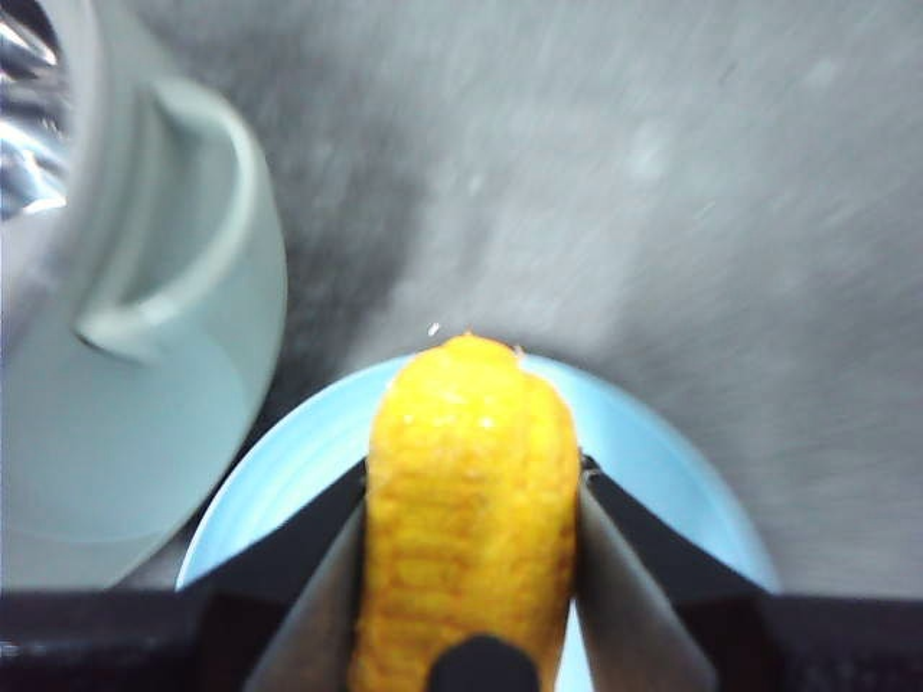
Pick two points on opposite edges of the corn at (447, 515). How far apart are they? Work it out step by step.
True size ≈ 3.5 cm
Edges: (368, 509), (575, 527)
Size in pixels = √((575 − 368)² + (527 − 509)²) = 208 px
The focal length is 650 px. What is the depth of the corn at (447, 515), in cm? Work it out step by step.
Distance = focal length × true size / size in pixels = 650 × 3.5 / 208 = 10.9 cm
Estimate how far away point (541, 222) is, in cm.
28.2
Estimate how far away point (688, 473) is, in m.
0.22
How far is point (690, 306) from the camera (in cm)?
26.1
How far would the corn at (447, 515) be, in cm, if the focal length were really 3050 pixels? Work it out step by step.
Distance = focal length × true size / size in pixels = 3050 × 3.5 / 208 = 51.3 cm
